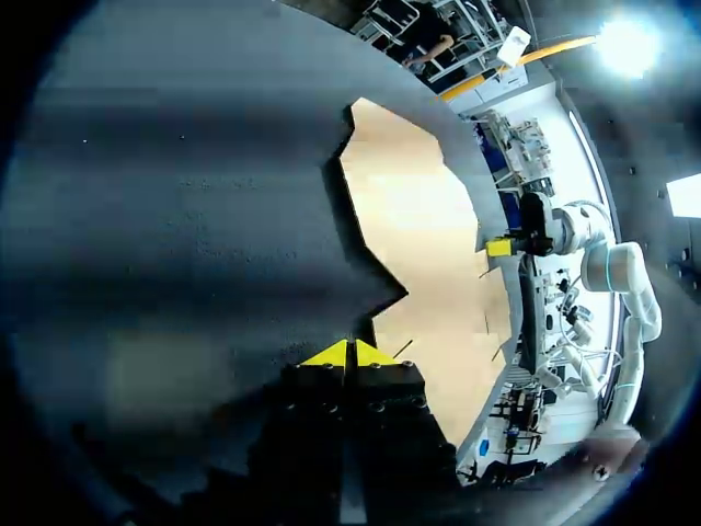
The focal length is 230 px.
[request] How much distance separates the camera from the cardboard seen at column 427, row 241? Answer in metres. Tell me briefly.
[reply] Along the camera's viewing axis, the cardboard seen at column 427, row 241 is 0.206 m out.
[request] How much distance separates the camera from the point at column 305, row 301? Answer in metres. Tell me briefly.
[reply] Along the camera's viewing axis, the point at column 305, row 301 is 0.115 m out.
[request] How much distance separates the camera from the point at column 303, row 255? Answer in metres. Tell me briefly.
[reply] Along the camera's viewing axis, the point at column 303, row 255 is 0.120 m out.
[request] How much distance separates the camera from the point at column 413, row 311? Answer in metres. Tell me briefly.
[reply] Along the camera's viewing axis, the point at column 413, row 311 is 0.169 m out.
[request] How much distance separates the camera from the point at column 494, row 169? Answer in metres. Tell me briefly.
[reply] Along the camera's viewing axis, the point at column 494, row 169 is 3.468 m out.
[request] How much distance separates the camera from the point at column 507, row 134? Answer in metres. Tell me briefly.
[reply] Along the camera's viewing axis, the point at column 507, row 134 is 3.163 m out.
